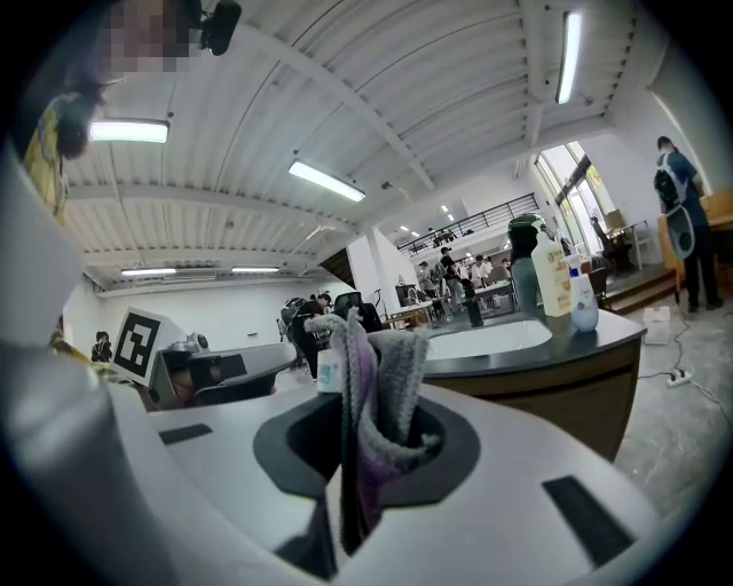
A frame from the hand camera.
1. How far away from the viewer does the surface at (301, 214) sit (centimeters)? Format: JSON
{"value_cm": 273}
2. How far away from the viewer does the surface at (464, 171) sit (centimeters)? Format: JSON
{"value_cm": 232}
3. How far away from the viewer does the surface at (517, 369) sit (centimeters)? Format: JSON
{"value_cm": 26}
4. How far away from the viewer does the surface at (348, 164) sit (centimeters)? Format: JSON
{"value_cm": 201}
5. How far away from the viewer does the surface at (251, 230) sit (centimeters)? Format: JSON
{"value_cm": 276}
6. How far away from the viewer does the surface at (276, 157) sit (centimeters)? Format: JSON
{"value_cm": 155}
